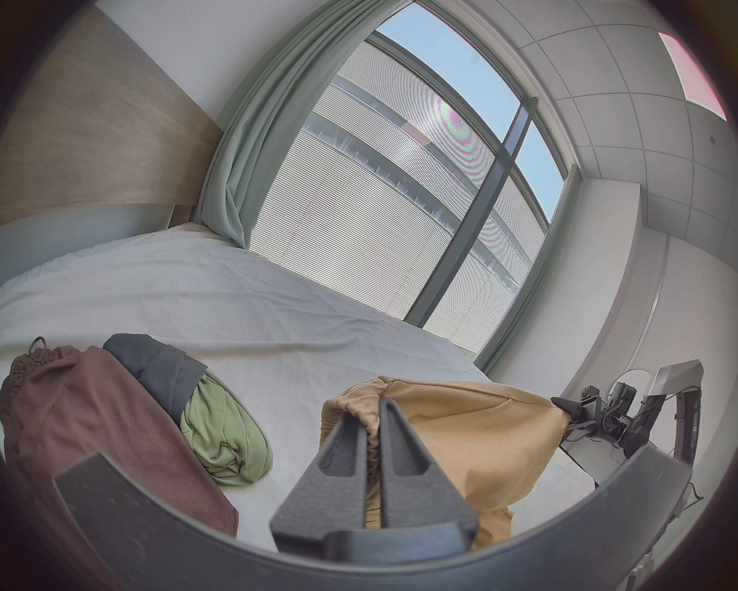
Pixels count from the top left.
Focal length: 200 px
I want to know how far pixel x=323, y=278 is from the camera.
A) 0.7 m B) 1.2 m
B
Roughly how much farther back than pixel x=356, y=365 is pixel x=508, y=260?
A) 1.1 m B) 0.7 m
A
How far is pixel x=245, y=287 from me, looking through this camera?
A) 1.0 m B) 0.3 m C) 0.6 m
C
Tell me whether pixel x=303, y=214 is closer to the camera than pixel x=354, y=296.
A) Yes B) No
A
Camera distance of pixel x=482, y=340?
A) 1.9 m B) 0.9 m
A
